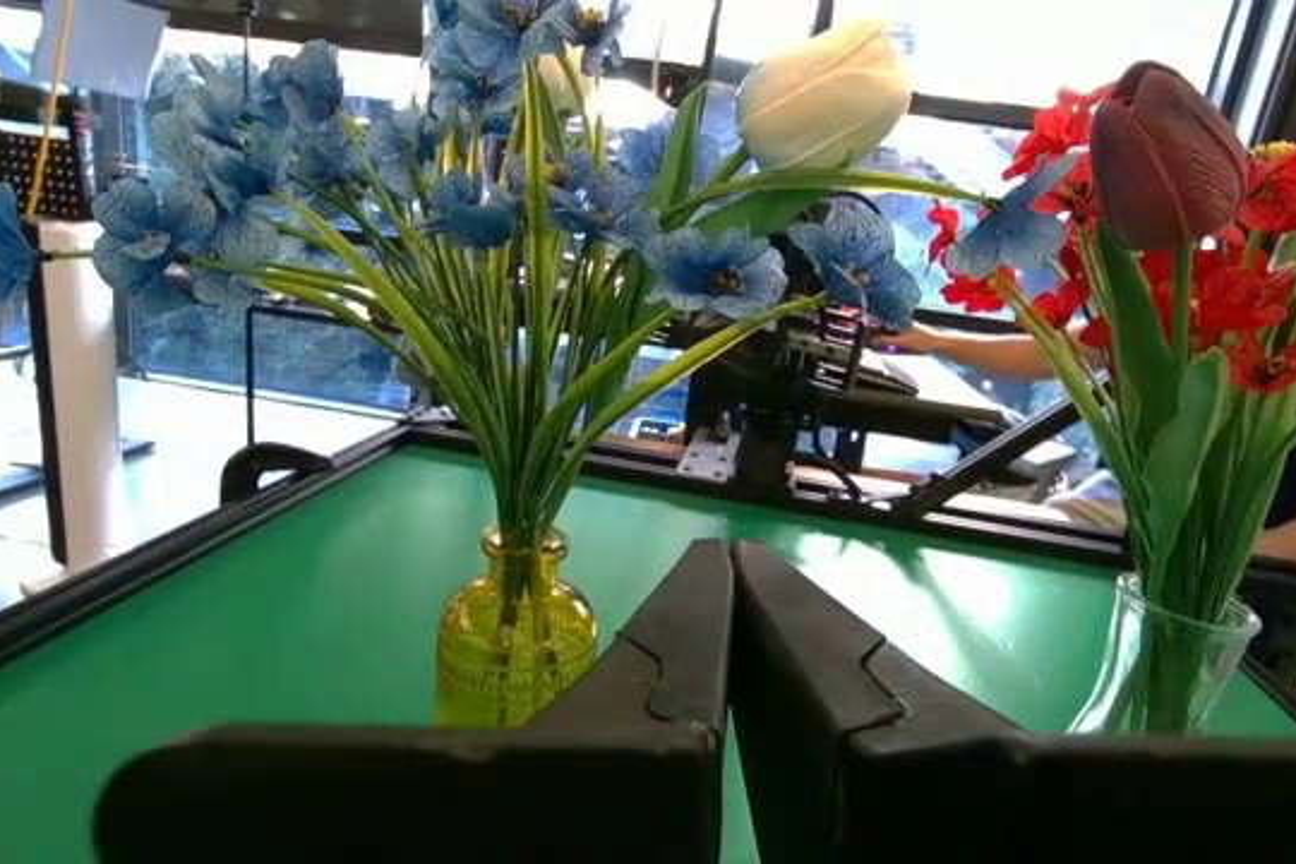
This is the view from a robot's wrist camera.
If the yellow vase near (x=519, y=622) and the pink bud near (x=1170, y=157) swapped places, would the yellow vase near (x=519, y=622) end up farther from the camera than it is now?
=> no
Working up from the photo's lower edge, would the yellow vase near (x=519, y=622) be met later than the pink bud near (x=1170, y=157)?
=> no
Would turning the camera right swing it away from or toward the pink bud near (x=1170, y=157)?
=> toward
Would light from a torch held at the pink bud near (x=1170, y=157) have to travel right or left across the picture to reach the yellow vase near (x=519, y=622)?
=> left
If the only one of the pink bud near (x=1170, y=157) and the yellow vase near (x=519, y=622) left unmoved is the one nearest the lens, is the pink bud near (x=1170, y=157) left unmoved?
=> yes
